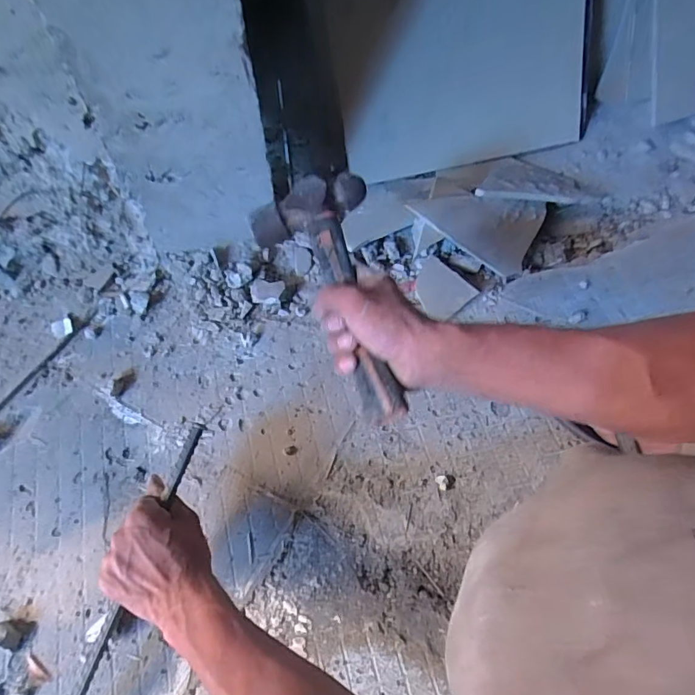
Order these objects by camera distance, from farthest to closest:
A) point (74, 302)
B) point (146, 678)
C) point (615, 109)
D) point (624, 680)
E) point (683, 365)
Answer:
point (615, 109) > point (74, 302) > point (146, 678) > point (683, 365) > point (624, 680)

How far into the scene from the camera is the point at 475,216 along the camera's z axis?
0.712 meters

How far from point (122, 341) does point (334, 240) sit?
356 mm

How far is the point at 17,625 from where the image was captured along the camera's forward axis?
0.454 meters

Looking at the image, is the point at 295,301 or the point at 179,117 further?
the point at 295,301

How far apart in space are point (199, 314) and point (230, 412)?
6.24 inches

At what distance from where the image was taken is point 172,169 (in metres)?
0.614

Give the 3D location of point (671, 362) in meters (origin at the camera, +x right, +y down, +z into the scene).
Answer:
(0.219, 0.012, 0.325)

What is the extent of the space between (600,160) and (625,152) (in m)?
0.042

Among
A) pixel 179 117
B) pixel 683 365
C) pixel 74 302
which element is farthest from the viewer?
pixel 74 302

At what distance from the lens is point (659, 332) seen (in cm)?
34.1

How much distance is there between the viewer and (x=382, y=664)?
43.9 centimetres

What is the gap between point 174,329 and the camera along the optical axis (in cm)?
66.3

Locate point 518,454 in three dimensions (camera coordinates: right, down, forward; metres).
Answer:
(0.203, 0.129, 0.558)

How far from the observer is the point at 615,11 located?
0.826 metres

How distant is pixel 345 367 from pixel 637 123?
0.771m

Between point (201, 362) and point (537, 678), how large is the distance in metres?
0.579

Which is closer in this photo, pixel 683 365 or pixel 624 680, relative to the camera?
pixel 624 680

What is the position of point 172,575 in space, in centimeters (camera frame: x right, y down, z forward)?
(-15.0, 19.7, 39.0)

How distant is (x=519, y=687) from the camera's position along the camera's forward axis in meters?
0.113

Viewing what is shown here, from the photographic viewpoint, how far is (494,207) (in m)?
0.717

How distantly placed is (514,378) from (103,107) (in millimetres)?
509
